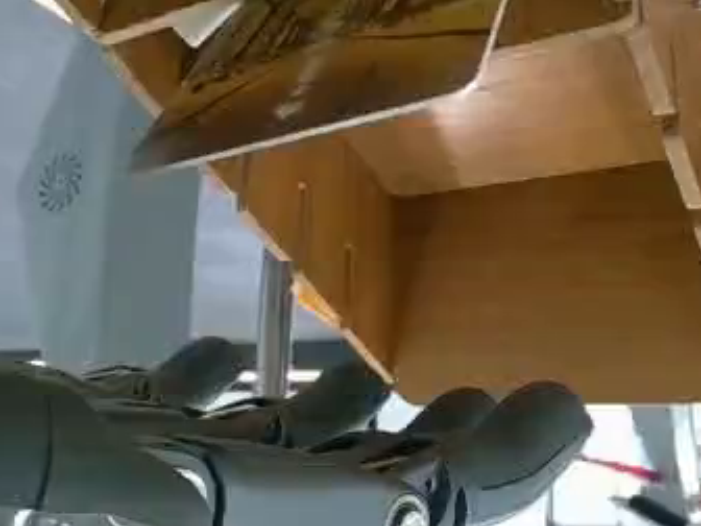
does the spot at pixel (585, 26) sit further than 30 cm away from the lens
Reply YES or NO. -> NO
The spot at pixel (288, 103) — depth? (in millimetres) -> 118 mm
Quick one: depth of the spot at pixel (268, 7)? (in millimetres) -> 150 mm
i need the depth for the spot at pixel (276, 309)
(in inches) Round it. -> 62 in
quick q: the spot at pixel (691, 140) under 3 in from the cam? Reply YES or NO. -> NO
